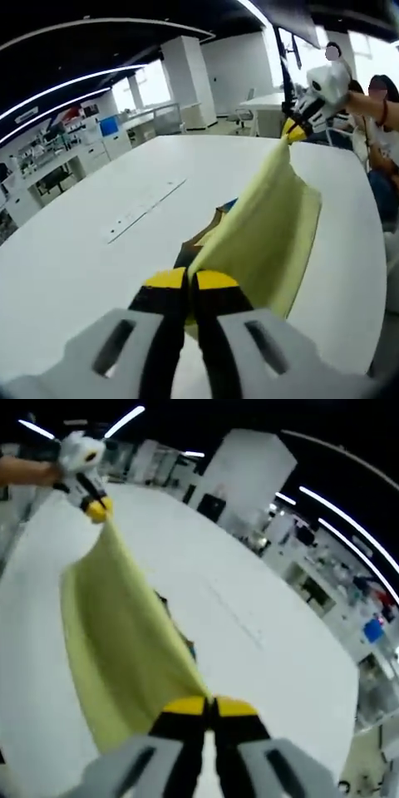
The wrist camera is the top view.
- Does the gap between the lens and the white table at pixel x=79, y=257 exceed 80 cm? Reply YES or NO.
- NO.
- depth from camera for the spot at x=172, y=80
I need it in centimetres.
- The camera is 381.6 cm from the spot at x=172, y=80.
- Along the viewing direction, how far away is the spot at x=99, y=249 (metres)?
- I'd say 0.357 m.
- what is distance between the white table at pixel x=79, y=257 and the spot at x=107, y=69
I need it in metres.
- I'd say 5.682 m.
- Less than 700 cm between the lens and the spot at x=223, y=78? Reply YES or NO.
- YES.
